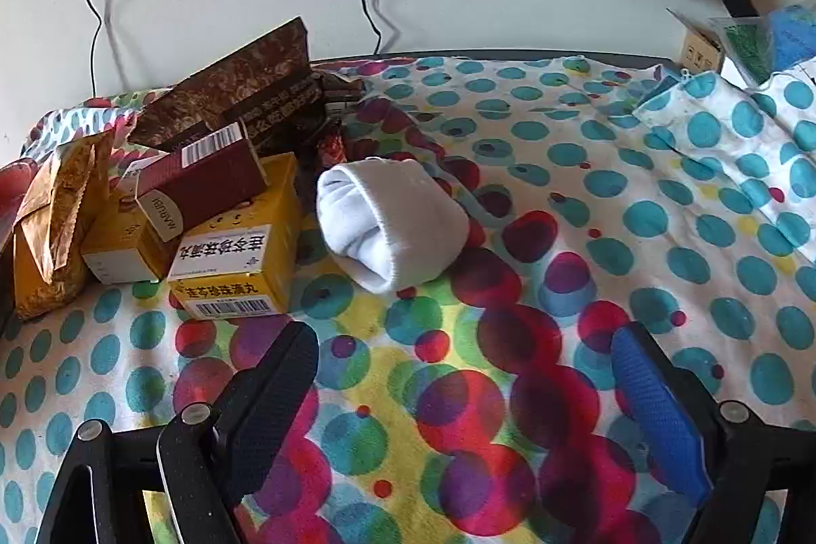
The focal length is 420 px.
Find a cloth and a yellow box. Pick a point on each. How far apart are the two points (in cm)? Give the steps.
Cloth: pixel (392, 228), depth: about 15.2 cm
Yellow box: pixel (234, 262), depth: about 15.1 cm
Offset across the image: about 6.9 cm
Depth offset = 15.2 - 15.1 = 0.1 cm
Straight-line distance = sqrt(offset across the image^2 + depth offset^2) = sqrt(6.9^2 + 0.1^2) = 6.9 cm
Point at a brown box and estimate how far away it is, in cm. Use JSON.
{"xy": [215, 173], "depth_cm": 16.3}
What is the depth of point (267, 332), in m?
0.161
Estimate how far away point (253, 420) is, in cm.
7.2
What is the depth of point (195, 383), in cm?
14.0
